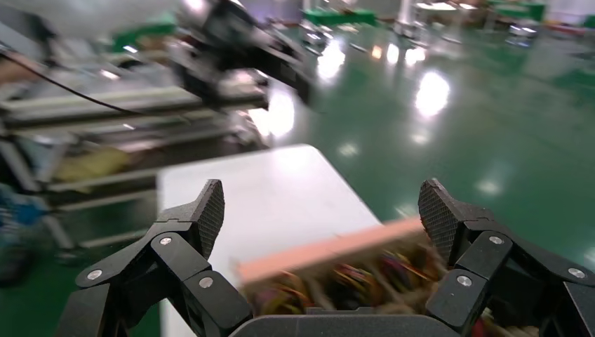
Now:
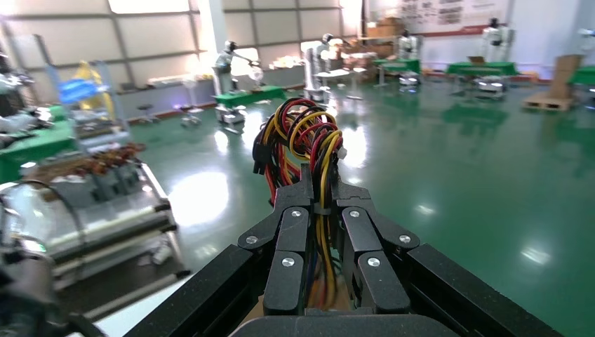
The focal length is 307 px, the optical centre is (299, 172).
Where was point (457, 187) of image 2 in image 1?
[554, 152]
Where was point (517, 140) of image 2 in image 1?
out of view
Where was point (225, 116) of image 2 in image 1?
[309, 35]
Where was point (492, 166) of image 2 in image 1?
out of view
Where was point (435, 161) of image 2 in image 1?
[533, 121]
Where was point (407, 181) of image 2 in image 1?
[494, 135]
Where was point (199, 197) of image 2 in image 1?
[275, 106]
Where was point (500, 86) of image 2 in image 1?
out of view
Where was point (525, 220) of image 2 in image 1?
out of view
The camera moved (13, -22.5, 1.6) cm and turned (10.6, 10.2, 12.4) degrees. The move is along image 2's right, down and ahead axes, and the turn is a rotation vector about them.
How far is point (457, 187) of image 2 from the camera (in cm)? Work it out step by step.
In image 1: (554, 152)
Lens distortion: small
With the camera's turn undone = (554, 152) rotated by (-10.6, -10.2, -12.4) degrees = (468, 165)
Parallax in y = 165 - 187 = -22 px
Pixels from centre = 165 - 172 = -7 px
Depth = (focal length × move down - pixels from centre × move ahead) / parallax = (307 × (-22.5) - (-7) × 1.6) / (-22) = (-6907.5 - (-11.2)) / (-22) = -6896.3 / (-22) = 313.5 cm
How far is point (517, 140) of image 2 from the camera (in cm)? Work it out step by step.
In image 1: out of view, so can't triangulate
Depth by eye ≈ 417.7 cm
